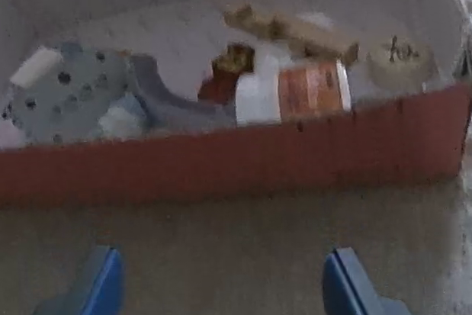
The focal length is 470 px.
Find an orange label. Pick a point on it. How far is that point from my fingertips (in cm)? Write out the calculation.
Where the fingertips would meet: at (224, 266), depth ~ 12.9 cm
Orange label: at (308, 92), depth ~ 16.9 cm
Forward = object depth - fingertip depth = 16.9 - 12.9 = 4.0 cm
Right of the fingertips ~ 3.1 cm
Down from the fingertips ~ -5.3 cm
Total distance = sqrt(forward**2 + right**2 + down**2) = sqrt(4.0**2 + 3.1**2 + (-5.3)**2) = 7.3 cm
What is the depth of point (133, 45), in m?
0.292
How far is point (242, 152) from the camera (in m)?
0.169
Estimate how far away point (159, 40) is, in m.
0.286
